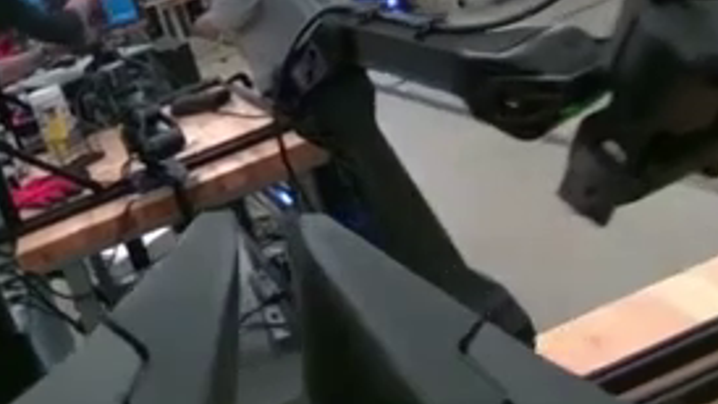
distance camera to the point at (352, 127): 75 centimetres.
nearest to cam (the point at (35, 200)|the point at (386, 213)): The point at (386, 213).
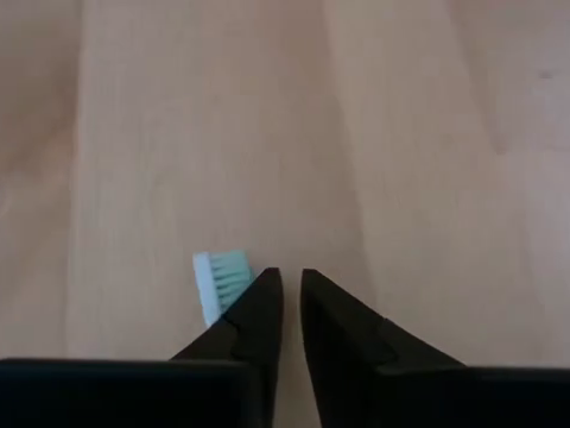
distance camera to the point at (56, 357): 11 centimetres.
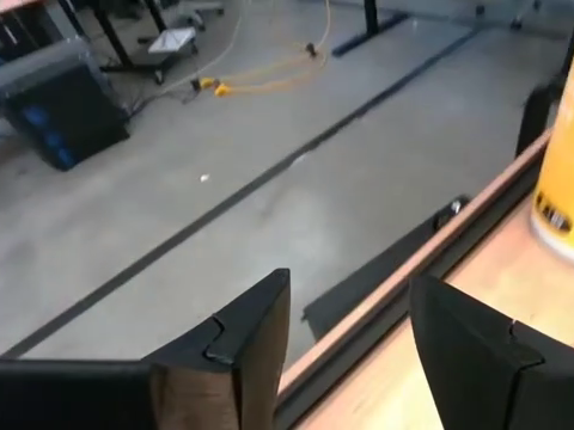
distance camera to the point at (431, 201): 153 centimetres.
